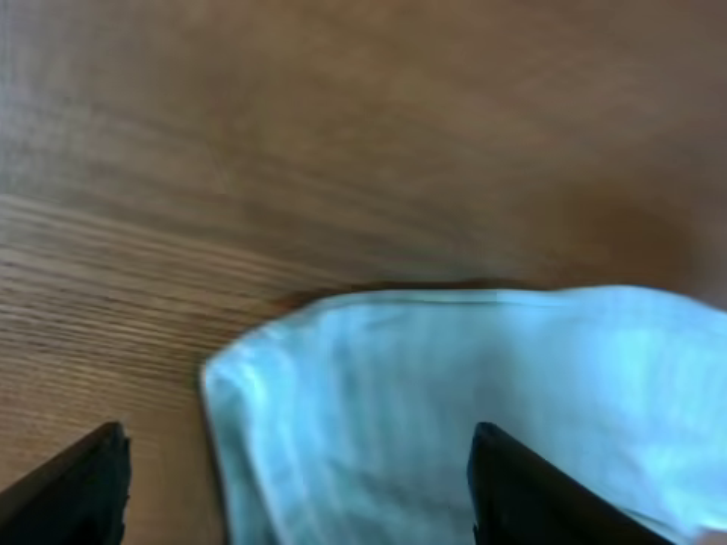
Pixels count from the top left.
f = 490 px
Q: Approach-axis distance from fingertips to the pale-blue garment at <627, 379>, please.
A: Roughly 8.6 cm
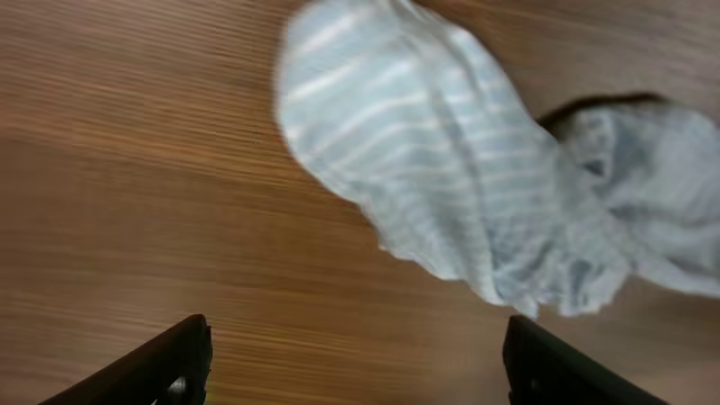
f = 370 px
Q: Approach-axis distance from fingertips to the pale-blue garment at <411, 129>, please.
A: Roughly 5.0 cm
